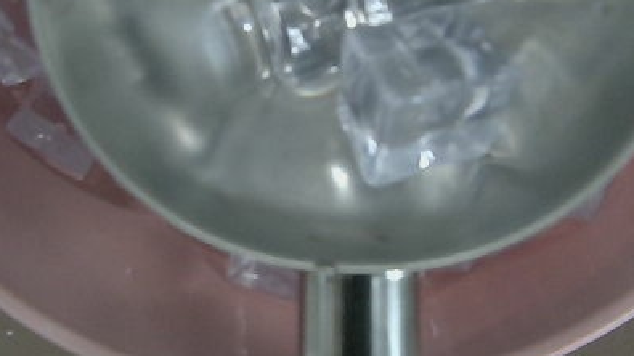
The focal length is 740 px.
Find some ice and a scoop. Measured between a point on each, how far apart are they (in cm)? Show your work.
Ice: pixel (427, 85), depth ≈ 10.7 cm
Scoop: pixel (238, 157), depth ≈ 11.0 cm
Offset across the image ≈ 2.9 cm
Depth offset = 11.0 - 10.7 = 0.3 cm
Distance = √(offset across the image² + depth offset²) = √(2.9² + 0.3²) = 2.9 cm
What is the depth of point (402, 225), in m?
0.104
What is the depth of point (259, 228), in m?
0.105
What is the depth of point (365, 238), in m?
0.104
